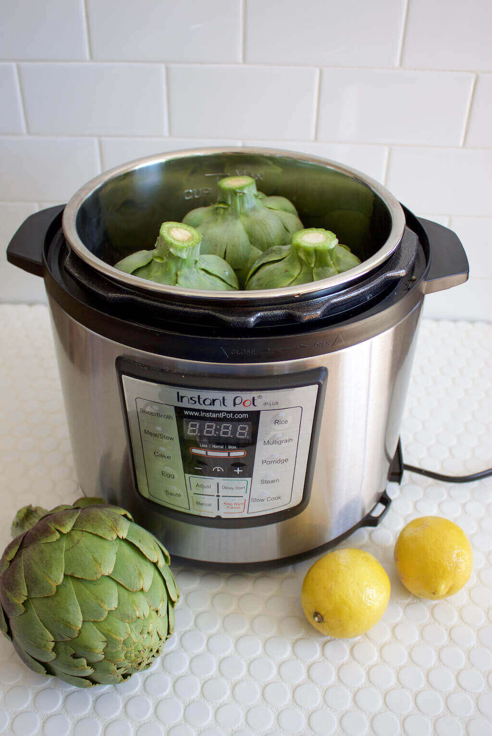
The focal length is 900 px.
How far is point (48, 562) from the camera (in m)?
0.582
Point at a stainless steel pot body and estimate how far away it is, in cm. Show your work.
Position in the image: (336, 456)
Edges: (70, 430), (395, 441)
Size in the image = √((395 - 70)² + (441 - 430)²) = 325 px
Actual size ≈ 23.0 cm
Depth = focal length × actual size / size in the image = 900 × 23.0 / 325 = 63.7 cm
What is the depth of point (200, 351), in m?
0.559
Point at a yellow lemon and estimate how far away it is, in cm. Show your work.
Position in the image: (345, 593)
Edges: (315, 628), (375, 559)
Size in the image = √((375 - 315)² + (628 - 559)²) = 91 px
Actual size ≈ 6.4 cm
Depth = focal length × actual size / size in the image = 900 × 6.4 / 91 = 63.3 cm
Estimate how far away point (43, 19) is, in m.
0.834
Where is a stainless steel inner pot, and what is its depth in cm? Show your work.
Position in the image: (193, 183)
Edges: (66, 210), (402, 212)
Size in the image = √((402 - 66)² + (212 - 210)²) = 336 px
Actual size ≈ 27.6 cm
Depth = focal length × actual size / size in the image = 900 × 27.6 / 336 = 73.9 cm
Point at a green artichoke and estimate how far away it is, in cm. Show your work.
Position in the image: (179, 262)
Edges: (119, 260), (234, 274)
Size in the image = √((234 - 119)² + (274 - 260)²) = 116 px
Actual size ≈ 8.1 cm
Depth = focal length × actual size / size in the image = 900 × 8.1 / 116 = 62.8 cm
